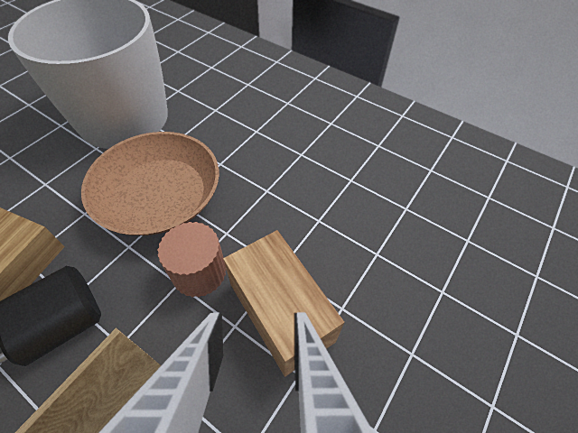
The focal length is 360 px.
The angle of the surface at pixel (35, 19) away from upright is 1°.
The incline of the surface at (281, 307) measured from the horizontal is 0°.
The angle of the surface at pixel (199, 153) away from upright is 33°.
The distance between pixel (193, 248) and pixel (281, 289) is 5.3cm.
